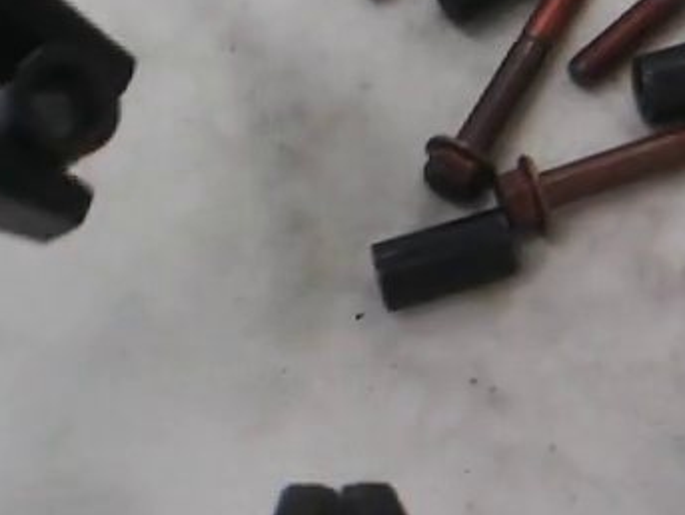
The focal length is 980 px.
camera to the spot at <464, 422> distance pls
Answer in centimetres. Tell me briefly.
Roughly 24.0 centimetres from the viewpoint.
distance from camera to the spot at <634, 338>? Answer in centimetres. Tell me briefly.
23.9 centimetres.
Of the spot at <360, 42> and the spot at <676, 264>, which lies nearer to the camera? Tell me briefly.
It looks like the spot at <676, 264> is nearer.
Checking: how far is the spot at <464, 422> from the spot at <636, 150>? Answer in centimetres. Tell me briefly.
Around 8.0 centimetres, point to point.
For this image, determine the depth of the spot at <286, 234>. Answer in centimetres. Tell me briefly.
26.5 centimetres or so.
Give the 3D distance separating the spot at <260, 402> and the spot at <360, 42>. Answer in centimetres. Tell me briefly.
10.6 centimetres
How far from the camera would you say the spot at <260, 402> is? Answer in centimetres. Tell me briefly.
Roughly 25.2 centimetres from the viewpoint.
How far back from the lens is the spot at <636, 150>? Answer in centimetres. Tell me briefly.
Roughly 24.4 centimetres from the viewpoint.
